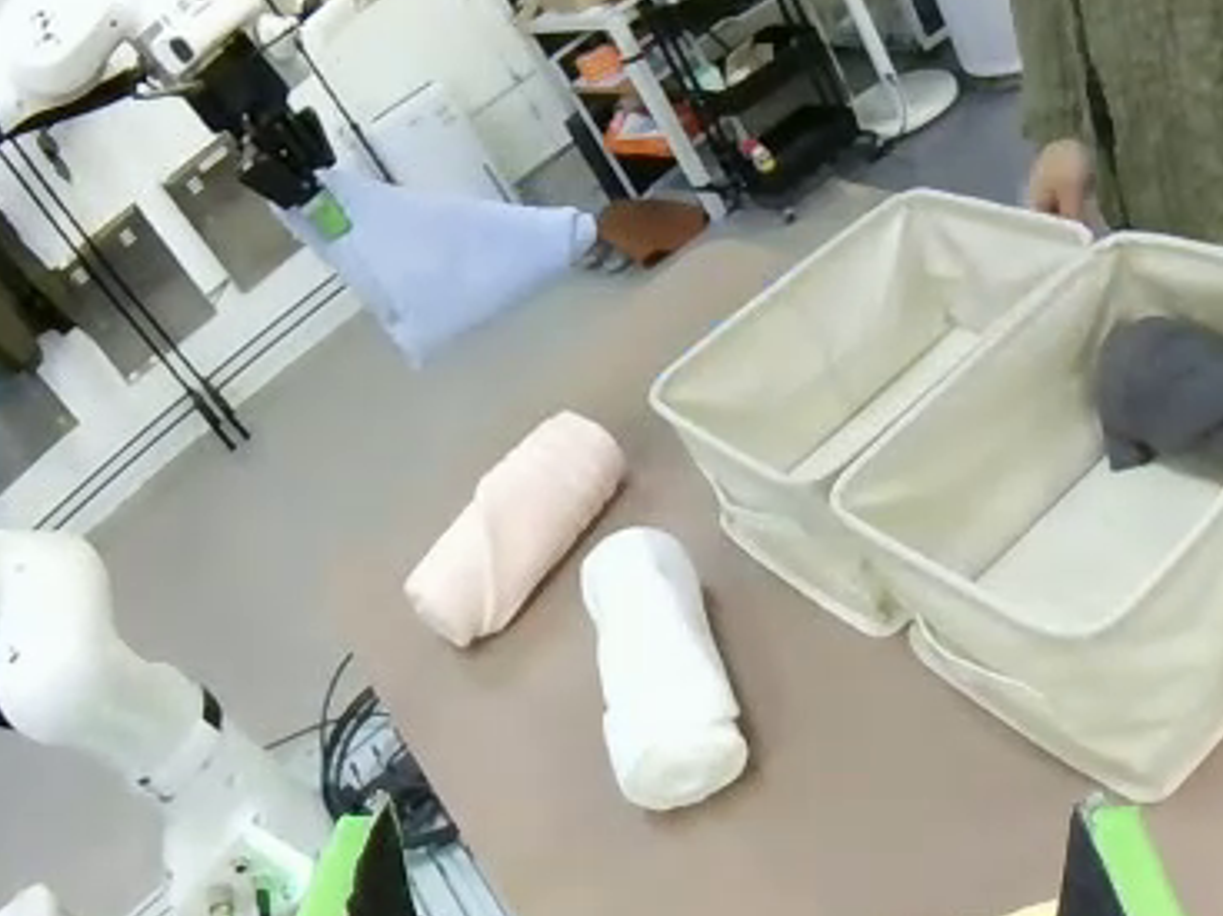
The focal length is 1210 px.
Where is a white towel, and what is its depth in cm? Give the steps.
Position in the image: (678, 744)
Edge pixels: (603, 684), (719, 651)
Size in the image = √((719 − 603)² + (684 − 651)²) = 121 px
Real size ≈ 7.8 cm
Distance = focal length × real size ÷ size in the image = 1210 × 7.8 ÷ 121 = 78.0 cm
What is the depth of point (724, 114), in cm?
331.7
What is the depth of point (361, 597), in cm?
113.5
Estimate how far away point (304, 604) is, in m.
2.981
